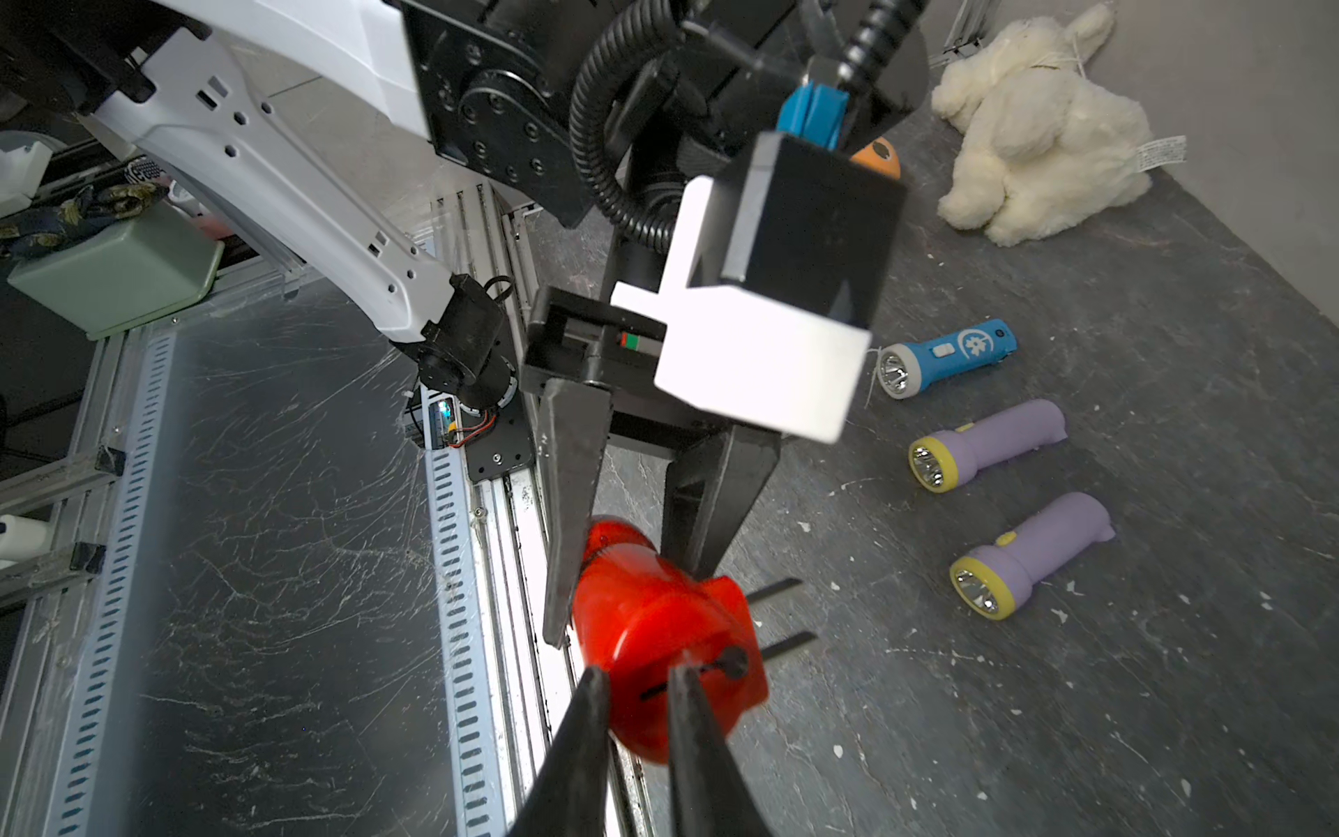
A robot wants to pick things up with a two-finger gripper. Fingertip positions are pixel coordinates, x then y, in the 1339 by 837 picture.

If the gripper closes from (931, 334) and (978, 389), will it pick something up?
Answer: Yes

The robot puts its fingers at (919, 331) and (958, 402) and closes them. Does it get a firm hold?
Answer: Yes

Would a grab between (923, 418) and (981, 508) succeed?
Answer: Yes

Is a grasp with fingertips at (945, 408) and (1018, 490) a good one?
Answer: Yes

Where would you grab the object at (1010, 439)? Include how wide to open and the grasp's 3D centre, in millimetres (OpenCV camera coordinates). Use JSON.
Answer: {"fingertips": [[962, 419], [999, 478]], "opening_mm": 57, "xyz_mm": [299, 24, 418]}

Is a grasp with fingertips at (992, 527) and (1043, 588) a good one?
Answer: Yes

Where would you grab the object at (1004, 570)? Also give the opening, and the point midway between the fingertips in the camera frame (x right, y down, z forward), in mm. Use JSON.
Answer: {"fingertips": [[994, 520], [1053, 587]], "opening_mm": 58, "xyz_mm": [308, 101, 381]}

